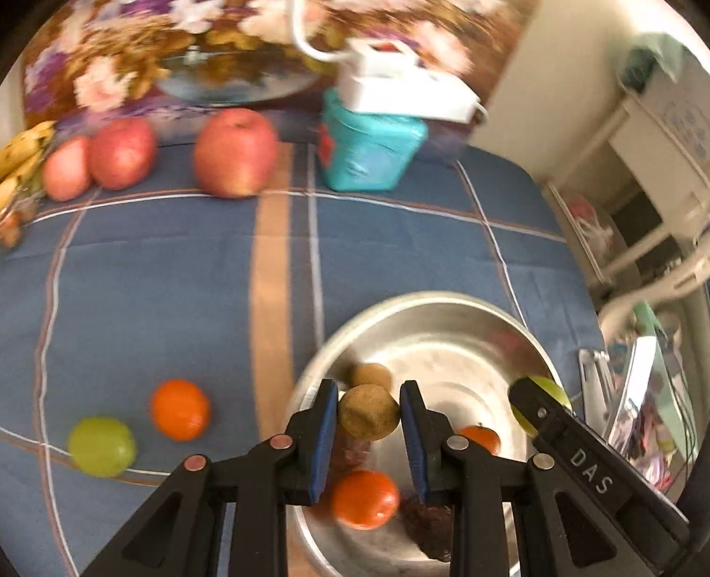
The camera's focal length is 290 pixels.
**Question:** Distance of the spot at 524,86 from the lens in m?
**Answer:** roughly 0.287 m

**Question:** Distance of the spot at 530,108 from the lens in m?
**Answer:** roughly 0.318 m

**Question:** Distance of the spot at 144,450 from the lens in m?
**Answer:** roughly 0.124 m

